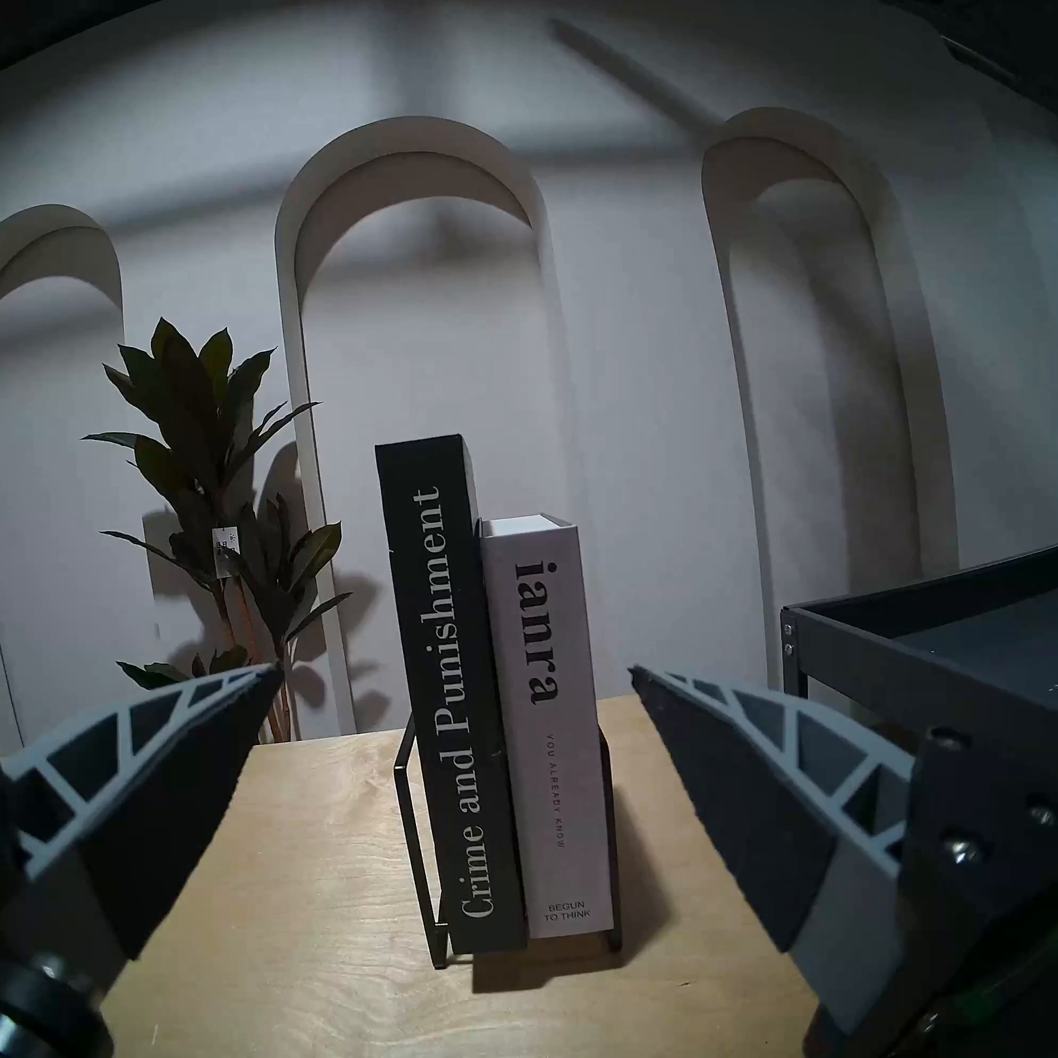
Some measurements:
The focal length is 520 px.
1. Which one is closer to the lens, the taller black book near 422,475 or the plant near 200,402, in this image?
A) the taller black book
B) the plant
A) the taller black book
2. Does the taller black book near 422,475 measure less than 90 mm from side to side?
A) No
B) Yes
B) Yes
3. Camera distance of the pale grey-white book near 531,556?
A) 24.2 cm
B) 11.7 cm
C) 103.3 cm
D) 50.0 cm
A) 24.2 cm
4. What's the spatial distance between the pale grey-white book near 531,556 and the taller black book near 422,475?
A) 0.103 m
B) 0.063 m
B) 0.063 m
